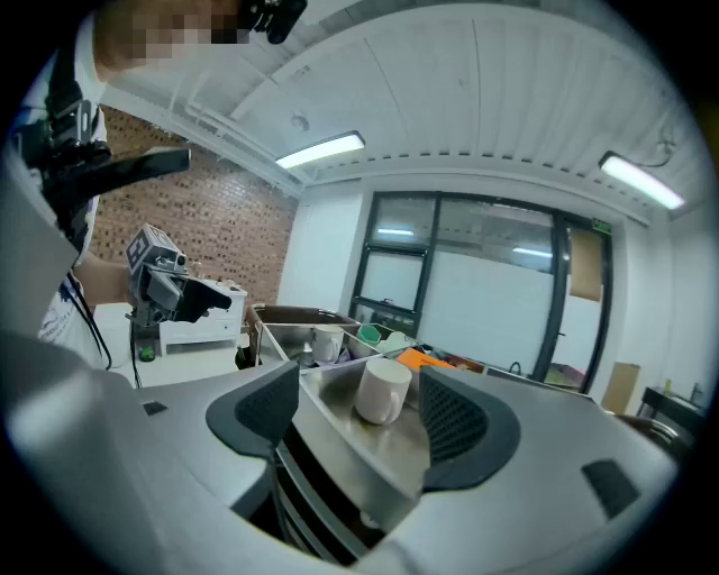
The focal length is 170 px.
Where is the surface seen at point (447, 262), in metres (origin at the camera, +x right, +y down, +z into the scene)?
(1.137, -0.235, 1.969)

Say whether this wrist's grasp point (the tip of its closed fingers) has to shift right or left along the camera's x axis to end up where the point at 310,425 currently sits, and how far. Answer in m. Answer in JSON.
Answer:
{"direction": "left", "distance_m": 0.055}

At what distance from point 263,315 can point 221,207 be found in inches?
83.54

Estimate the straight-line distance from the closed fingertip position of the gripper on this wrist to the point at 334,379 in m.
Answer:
0.214

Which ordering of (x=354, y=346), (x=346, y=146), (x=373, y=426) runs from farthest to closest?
(x=346, y=146) → (x=354, y=346) → (x=373, y=426)

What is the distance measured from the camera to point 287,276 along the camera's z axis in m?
2.790

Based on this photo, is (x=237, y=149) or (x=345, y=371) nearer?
(x=345, y=371)

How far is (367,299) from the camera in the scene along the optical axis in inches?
94.02

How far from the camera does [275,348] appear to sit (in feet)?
0.947

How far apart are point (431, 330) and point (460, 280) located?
2.352 ft

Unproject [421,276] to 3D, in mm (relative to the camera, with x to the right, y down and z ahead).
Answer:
(809, -52, 2033)

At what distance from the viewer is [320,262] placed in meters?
2.463

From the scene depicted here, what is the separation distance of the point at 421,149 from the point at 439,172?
349 mm

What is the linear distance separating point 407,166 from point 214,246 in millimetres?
2699

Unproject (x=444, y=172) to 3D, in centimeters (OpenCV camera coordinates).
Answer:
(102.9, -128.2, 166.7)

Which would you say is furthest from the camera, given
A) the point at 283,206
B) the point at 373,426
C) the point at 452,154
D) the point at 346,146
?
the point at 283,206

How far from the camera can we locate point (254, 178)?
206.0 centimetres

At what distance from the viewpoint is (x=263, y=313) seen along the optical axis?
2.125 feet

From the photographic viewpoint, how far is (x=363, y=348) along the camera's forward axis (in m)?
0.431

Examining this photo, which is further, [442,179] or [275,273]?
[275,273]

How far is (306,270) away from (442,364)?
247.5 centimetres

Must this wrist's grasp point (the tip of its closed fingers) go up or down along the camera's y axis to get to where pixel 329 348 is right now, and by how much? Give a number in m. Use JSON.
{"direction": "down", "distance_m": 0.108}

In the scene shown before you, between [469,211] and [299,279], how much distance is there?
2.642 metres

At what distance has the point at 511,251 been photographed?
160.1cm

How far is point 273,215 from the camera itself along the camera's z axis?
8.211 feet

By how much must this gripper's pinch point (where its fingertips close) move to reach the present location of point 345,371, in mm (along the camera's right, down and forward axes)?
(-15, 116, 188)

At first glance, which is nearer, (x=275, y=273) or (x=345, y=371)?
(x=345, y=371)
